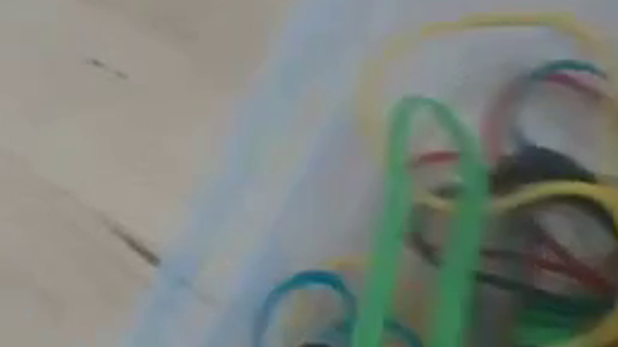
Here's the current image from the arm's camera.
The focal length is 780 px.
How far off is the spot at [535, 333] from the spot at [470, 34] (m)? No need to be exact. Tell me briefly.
approx 0.07 m

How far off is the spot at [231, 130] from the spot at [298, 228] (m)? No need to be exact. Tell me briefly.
approx 0.03 m

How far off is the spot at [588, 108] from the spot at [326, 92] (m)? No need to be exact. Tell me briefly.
approx 0.06 m

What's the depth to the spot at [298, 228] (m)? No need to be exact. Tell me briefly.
Maybe 0.19 m.

